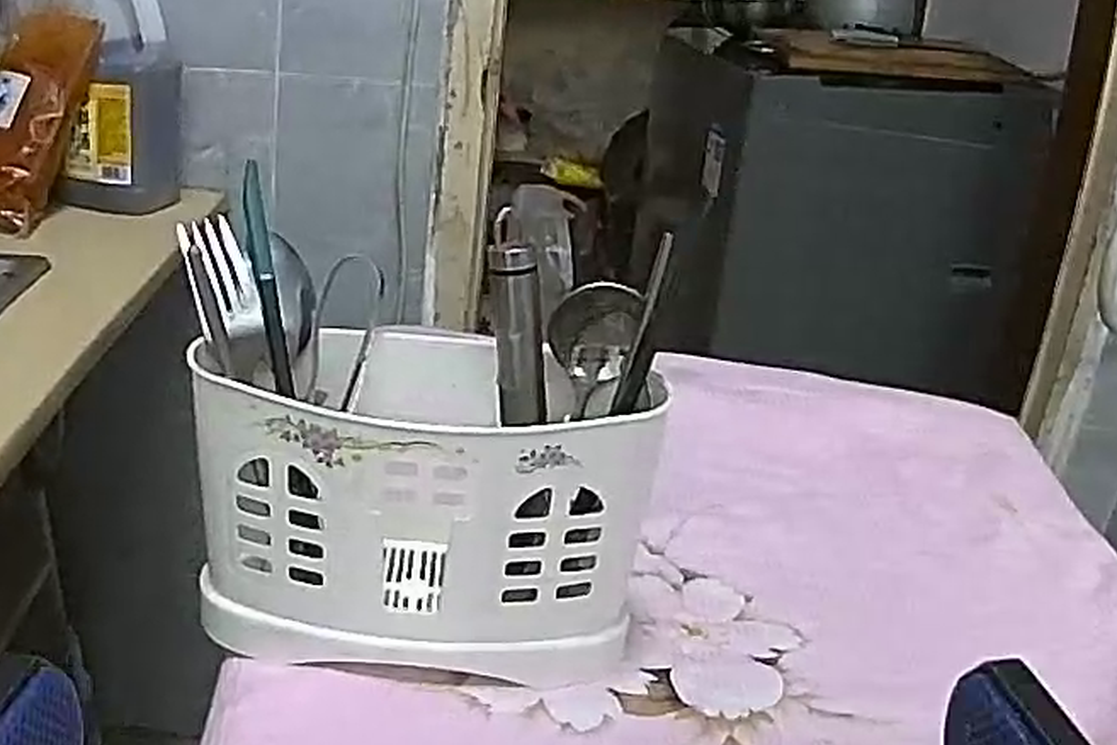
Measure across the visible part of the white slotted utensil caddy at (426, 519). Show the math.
Physical span ≈ 17.2 cm
Endpoints: (202, 503), (636, 534)
Span in pixels = √((636 - 202)² + (534 - 503)²) = 435 px
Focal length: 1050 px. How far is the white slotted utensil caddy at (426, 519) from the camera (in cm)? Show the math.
Distance = focal length · physical span / span in pixels = 1050 · 17.2 / 435 = 41.5 cm
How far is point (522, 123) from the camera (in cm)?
217.8
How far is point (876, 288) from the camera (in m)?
1.420
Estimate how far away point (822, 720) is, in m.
0.417
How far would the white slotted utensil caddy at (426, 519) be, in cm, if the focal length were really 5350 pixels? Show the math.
Distance = focal length · physical span / span in pixels = 5350 · 17.2 / 435 = 211.5 cm
